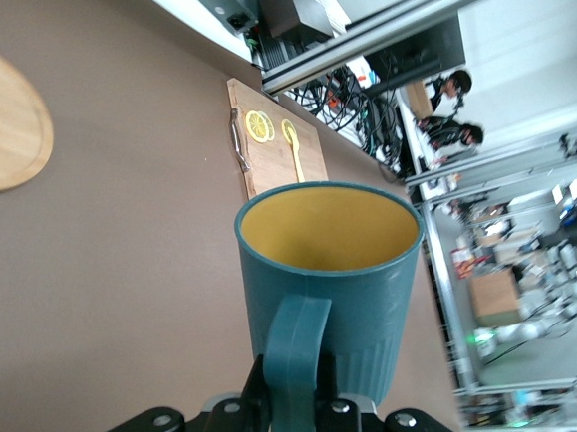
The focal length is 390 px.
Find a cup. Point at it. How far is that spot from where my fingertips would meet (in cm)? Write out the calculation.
Where the fingertips would meet: at (294, 377), depth ≈ 16.4 cm
Cup: at (328, 249), depth ≈ 20.9 cm
Ahead = object depth − fingertip depth = 20.9 − 16.4 = 4.5 cm
Right of the fingertips ≈ 1.5 cm
Down from the fingertips ≈ -5.2 cm
Total distance = √(ahead² + right² + down²) = √(4.5² + 1.5² + (-5.2)²) = 7.0 cm
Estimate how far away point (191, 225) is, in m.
0.518
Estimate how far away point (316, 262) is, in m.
0.211
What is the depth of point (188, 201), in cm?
52.4
